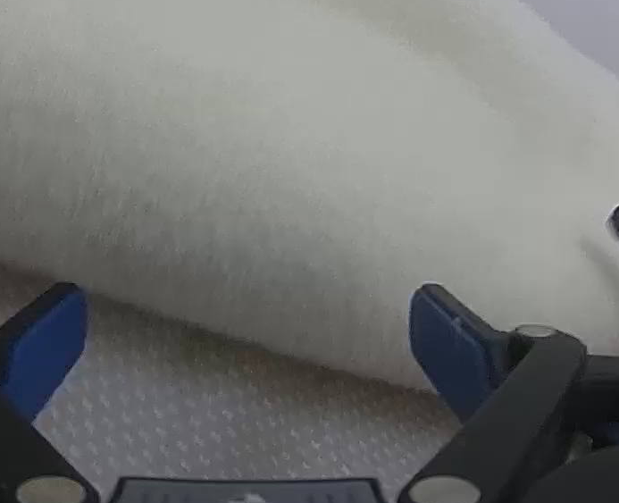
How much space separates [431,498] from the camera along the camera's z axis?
0.07 m

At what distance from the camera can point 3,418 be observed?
0.247ft

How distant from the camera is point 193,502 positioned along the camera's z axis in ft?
0.21

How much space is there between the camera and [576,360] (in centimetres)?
9.7

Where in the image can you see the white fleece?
(161, 79)

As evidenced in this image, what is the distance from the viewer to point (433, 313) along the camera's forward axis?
5.27 inches
